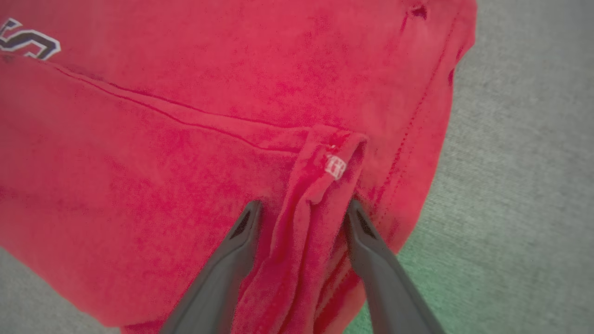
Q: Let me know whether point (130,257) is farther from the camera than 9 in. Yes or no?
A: No.
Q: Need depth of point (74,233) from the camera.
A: Around 11.8 cm.
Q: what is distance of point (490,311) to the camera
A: Around 10.0 cm.
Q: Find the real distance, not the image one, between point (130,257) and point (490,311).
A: Close to 17.5 cm.
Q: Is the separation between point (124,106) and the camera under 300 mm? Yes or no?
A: Yes.
